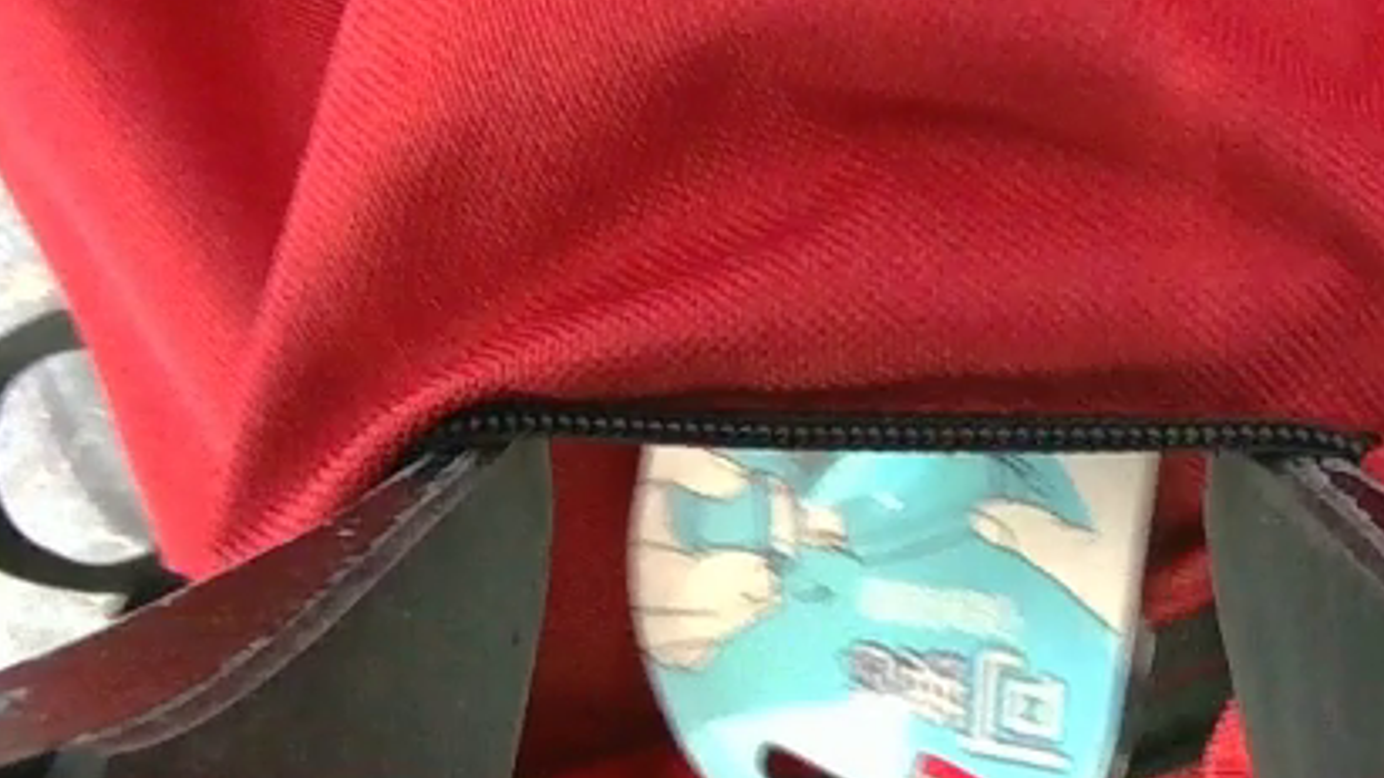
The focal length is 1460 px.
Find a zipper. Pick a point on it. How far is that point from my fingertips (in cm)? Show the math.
Where the fingertips would meet: pixel (879, 439), depth: about 15.0 cm
Zipper: pixel (978, 439), depth: about 14.4 cm
Forward = object depth - fingertip depth = 14.4 - 15.0 = -0.6 cm
Right of the fingertips: about 1.0 cm
Down from the fingertips: about -0.1 cm
Distance = sqrt(forward^2 + right^2 + down^2) = sqrt((-0.6)^2 + 1.0^2 + (-0.1)^2) = 1.2 cm
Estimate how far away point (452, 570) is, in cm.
11.1
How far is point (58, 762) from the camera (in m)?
0.062
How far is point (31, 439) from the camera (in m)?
0.461
